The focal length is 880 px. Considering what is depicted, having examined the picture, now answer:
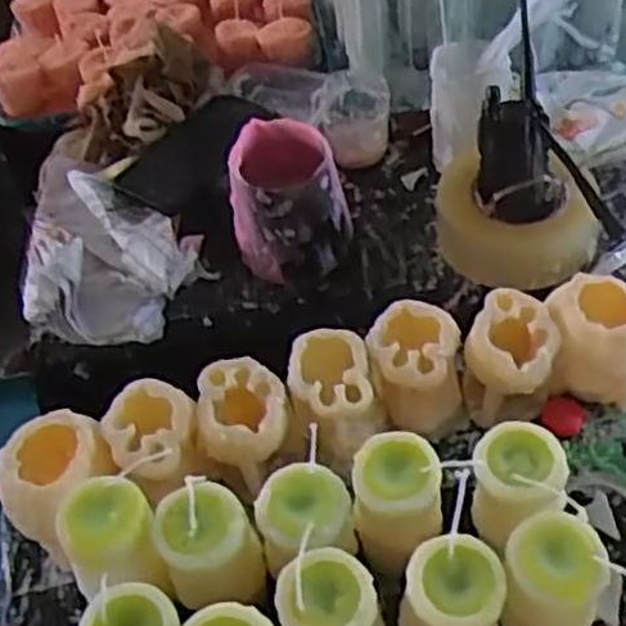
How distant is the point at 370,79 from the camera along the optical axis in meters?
0.849

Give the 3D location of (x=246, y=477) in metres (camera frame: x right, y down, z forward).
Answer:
(-0.045, 0.111, 0.607)

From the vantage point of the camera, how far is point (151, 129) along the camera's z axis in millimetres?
863

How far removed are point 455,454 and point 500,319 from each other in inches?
4.30

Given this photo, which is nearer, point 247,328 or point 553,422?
point 553,422

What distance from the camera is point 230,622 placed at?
467 millimetres

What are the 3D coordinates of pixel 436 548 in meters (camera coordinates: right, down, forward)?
(0.067, 0.127, 0.478)

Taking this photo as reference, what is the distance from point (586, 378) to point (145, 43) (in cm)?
57.3

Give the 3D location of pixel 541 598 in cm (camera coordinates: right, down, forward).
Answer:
(12.0, 15.0, 46.3)

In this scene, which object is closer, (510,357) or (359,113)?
(510,357)

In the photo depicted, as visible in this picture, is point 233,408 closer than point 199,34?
Yes

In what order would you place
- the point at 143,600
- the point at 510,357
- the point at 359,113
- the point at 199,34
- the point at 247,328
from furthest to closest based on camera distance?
the point at 199,34 > the point at 359,113 > the point at 247,328 > the point at 510,357 > the point at 143,600

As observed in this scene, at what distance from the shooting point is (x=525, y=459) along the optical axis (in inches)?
19.87

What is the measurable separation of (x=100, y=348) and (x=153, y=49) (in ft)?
1.108

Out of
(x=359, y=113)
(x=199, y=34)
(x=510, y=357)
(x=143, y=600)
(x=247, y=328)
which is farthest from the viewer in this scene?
(x=199, y=34)

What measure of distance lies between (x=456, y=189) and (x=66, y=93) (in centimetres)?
47.3

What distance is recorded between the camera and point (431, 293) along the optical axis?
0.747 meters

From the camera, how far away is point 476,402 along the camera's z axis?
0.650 m

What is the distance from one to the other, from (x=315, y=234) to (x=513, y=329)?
0.193 meters

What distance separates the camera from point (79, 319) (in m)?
0.748

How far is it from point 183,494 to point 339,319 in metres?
0.275

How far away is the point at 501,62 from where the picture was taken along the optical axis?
0.755 metres

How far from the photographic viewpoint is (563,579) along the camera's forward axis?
460 mm
